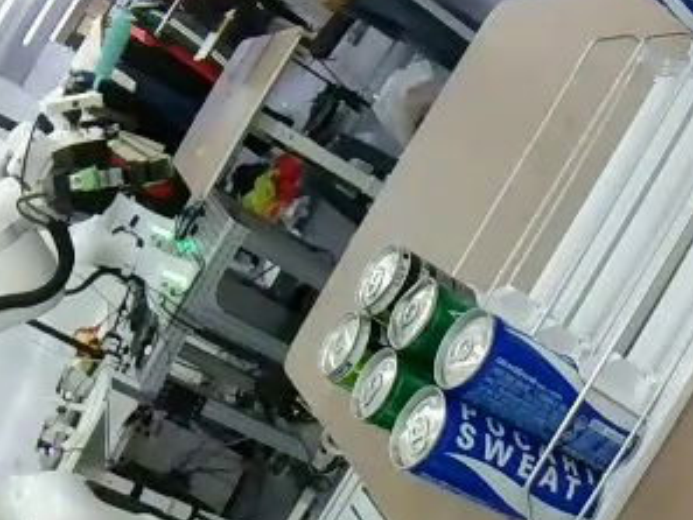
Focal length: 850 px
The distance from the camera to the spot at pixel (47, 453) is 270 cm.
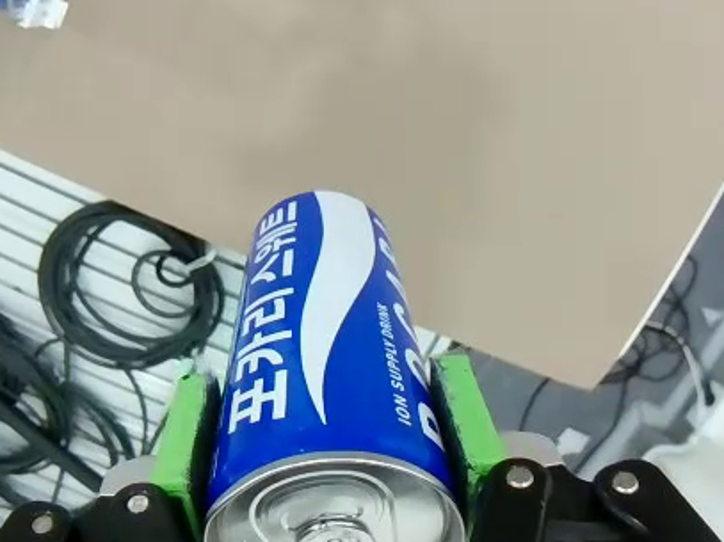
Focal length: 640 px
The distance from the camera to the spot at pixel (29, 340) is 62 cm.
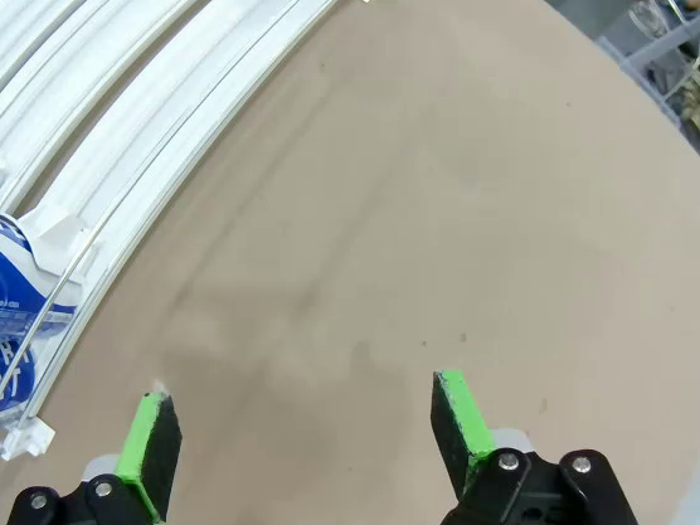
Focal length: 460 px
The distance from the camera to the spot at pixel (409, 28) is 30 cm.
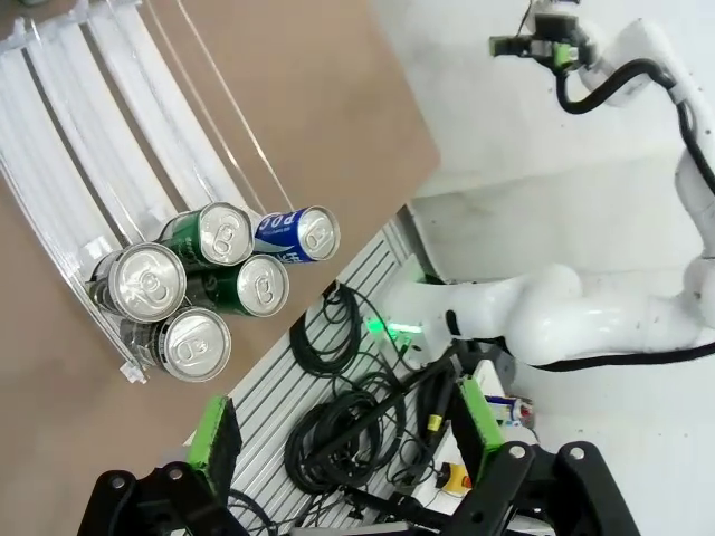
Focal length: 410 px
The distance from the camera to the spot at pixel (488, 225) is 193 cm.
